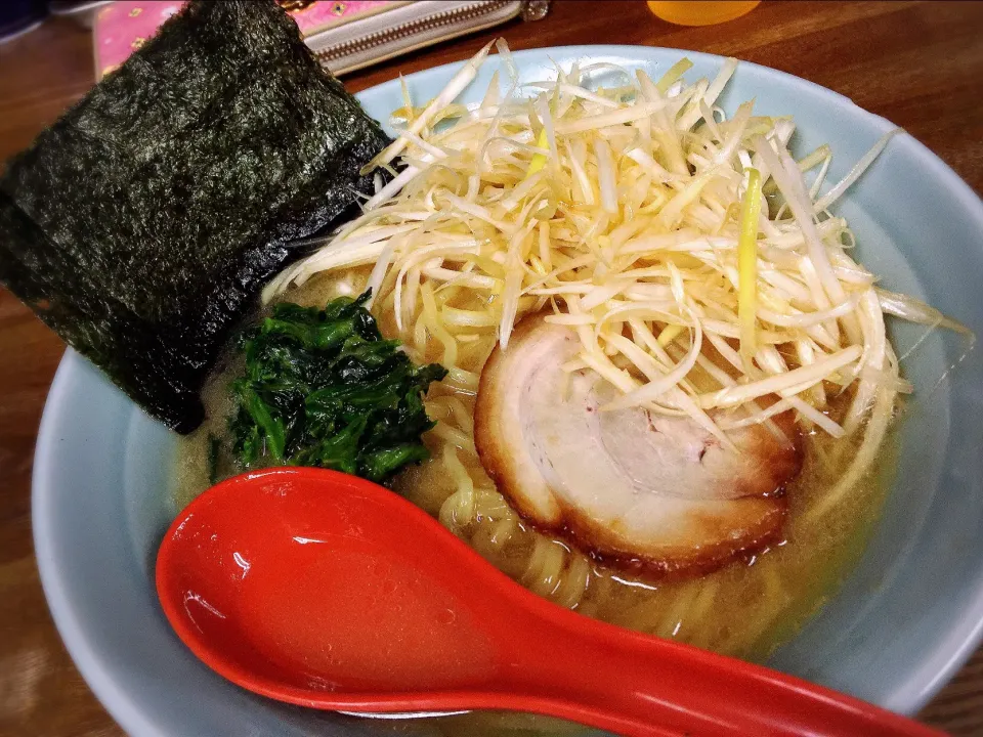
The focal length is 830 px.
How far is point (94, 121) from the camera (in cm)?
18.1
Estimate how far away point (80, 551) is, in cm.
16.4
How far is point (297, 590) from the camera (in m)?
0.17
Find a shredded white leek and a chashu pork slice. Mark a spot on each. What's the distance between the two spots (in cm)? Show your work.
Shredded white leek: pixel (633, 246), depth ≈ 18.4 cm
Chashu pork slice: pixel (623, 464), depth ≈ 17.6 cm
Offset in the image plane ≈ 4.7 cm
Depth offset = 18.4 - 17.6 = 0.8 cm
Distance = √(offset in the image plane² + depth offset²) = √(4.7² + 0.8²) = 4.8 cm
